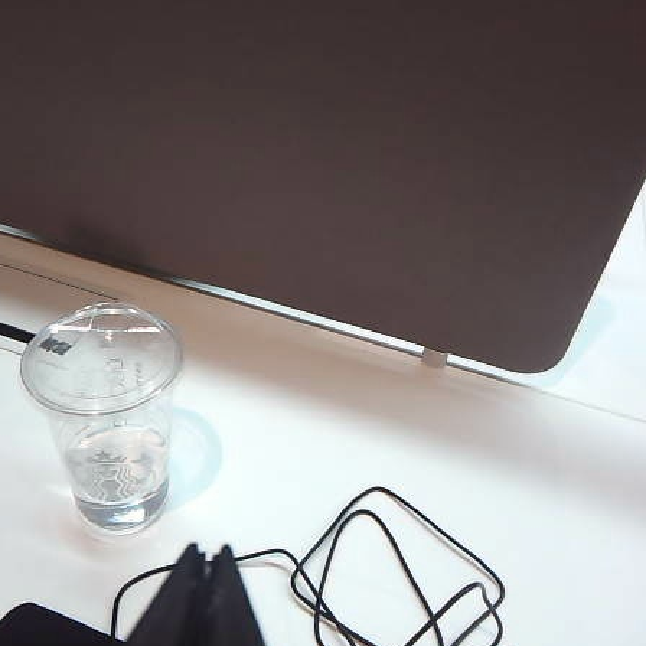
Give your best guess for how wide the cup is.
0.077 metres.

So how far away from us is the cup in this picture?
0.387 metres.

